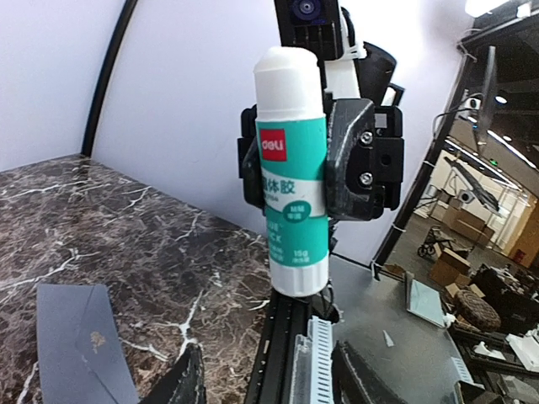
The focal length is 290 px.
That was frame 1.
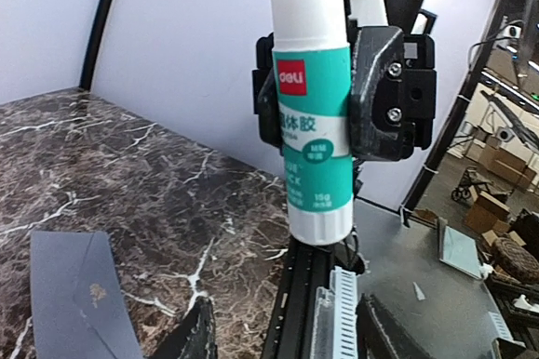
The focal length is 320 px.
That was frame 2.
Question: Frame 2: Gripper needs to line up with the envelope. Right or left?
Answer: left

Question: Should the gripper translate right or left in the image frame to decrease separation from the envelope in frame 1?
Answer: left

